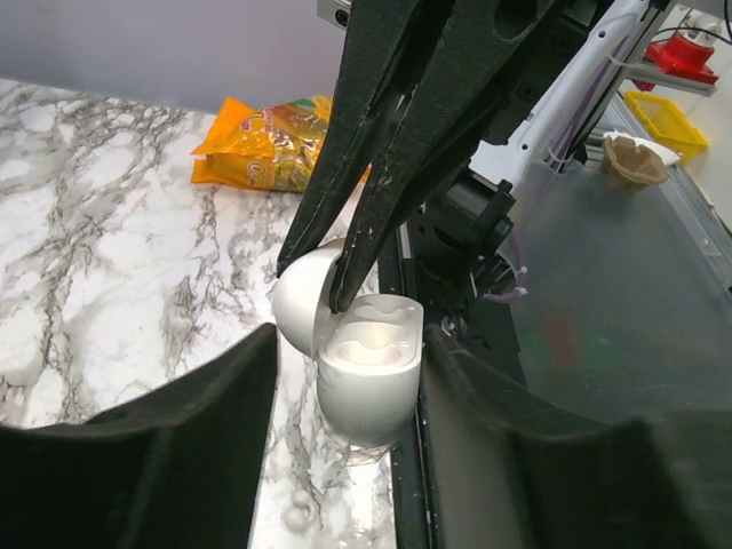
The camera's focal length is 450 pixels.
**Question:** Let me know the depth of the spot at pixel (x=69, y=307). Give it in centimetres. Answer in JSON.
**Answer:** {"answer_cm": 41.7}

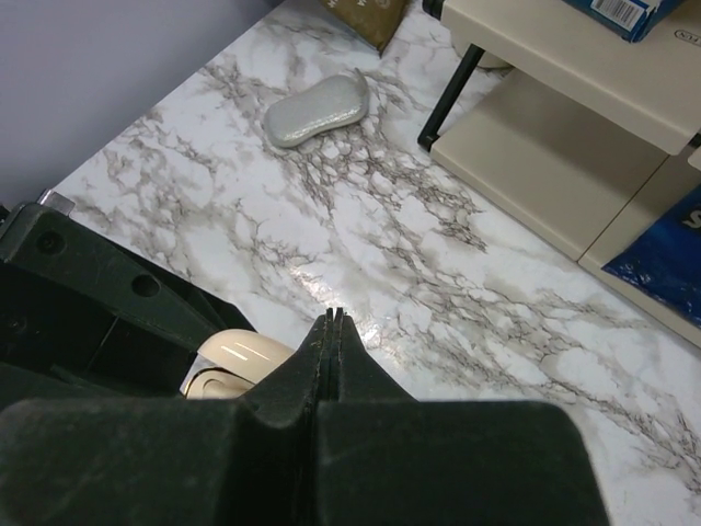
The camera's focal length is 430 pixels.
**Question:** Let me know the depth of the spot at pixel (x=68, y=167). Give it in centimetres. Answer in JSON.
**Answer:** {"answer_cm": 68.3}

